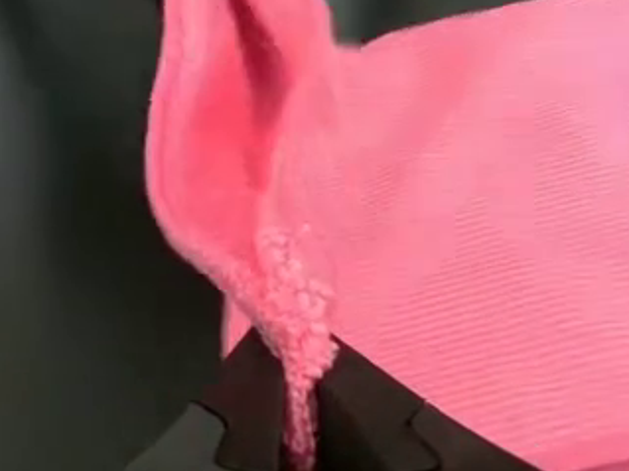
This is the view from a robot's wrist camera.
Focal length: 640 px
I need to know which is nearer the camera, the point at <131, 2> or the point at <103, 111>.
A) the point at <131, 2> B) the point at <103, 111>

B

Can you measure the point at <440, 0> to the point at <620, 399>?
A) 0.31 m B) 0.15 m

B

Find which of the point at <618, 200> and the point at <387, 64> lies farther from the camera.
A) the point at <618, 200> B) the point at <387, 64>

B

Pick the nearer of the point at <620, 399> and the point at <440, 0>.
A) the point at <620, 399> B) the point at <440, 0>

A

